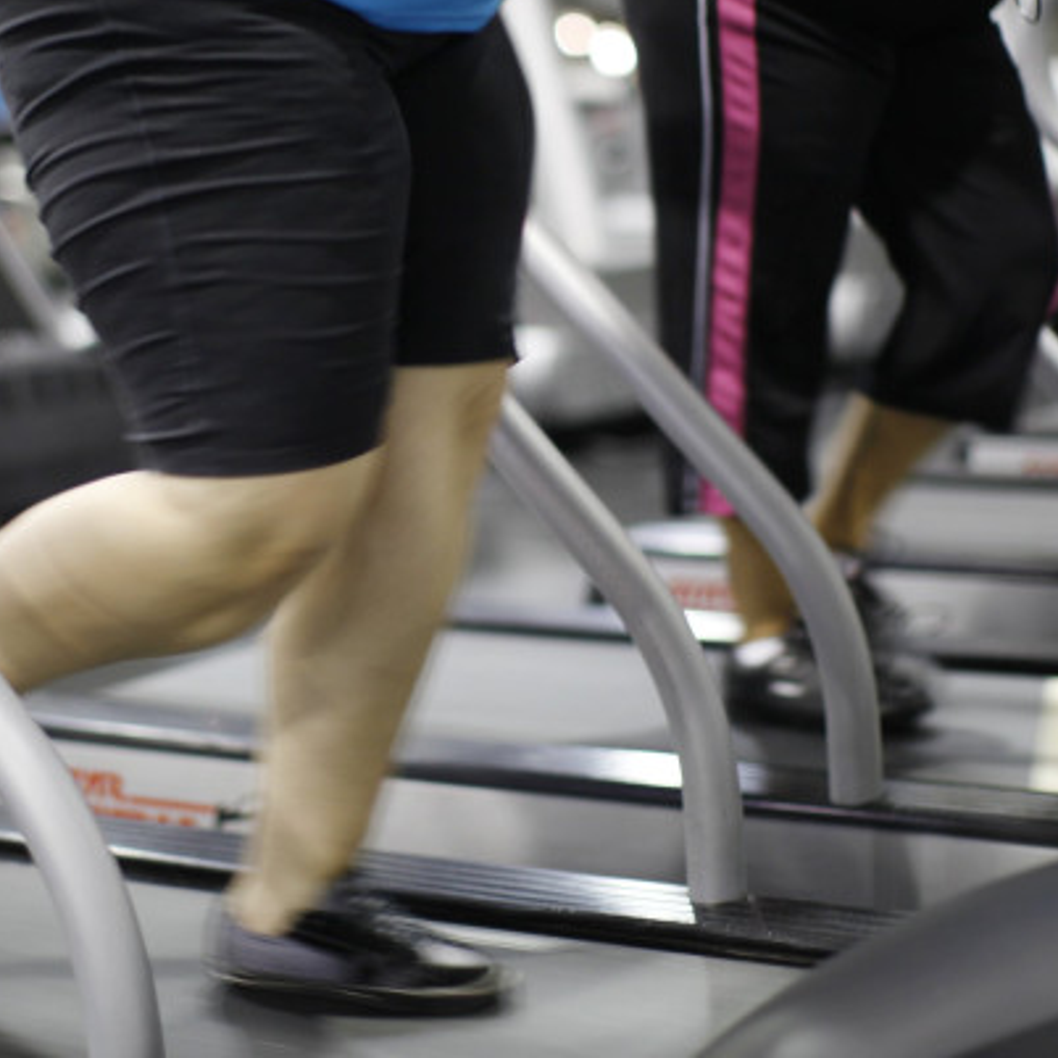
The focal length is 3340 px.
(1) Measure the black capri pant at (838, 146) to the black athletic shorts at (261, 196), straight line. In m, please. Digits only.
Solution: 1.18
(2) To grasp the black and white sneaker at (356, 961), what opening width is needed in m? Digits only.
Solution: 0.10
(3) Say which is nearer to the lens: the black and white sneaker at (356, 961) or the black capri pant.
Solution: black and white sneaker
